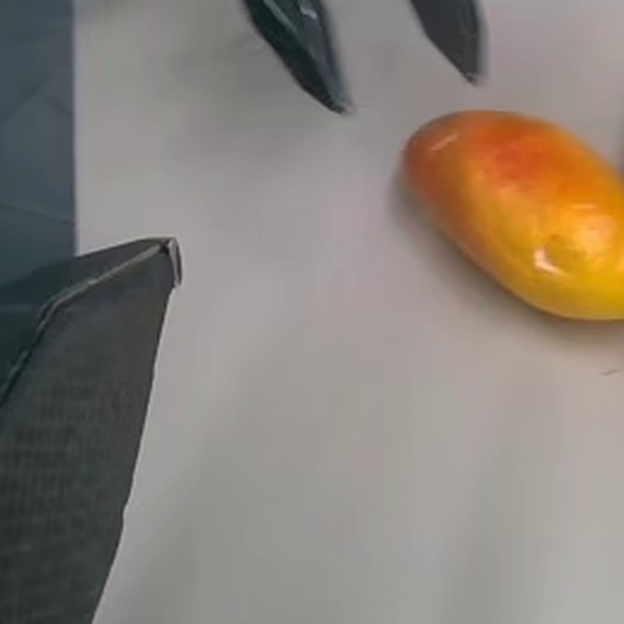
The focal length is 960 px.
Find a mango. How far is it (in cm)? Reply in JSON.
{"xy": [523, 199], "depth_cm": 30.3}
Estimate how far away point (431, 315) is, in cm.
31.9
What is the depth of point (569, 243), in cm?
29.5
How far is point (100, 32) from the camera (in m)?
0.446
